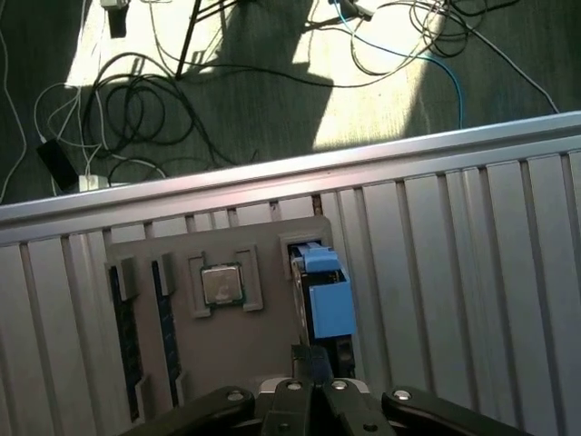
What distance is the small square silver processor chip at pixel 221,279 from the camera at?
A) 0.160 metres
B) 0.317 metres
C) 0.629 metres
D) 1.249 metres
B

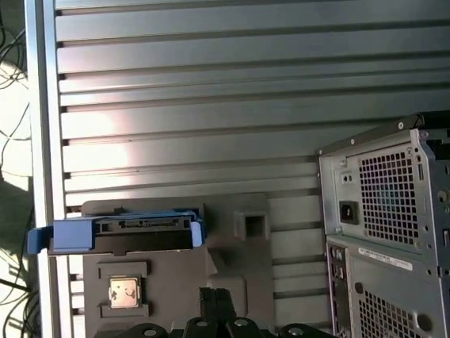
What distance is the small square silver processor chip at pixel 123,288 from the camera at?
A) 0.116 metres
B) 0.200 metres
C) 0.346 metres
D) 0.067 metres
C

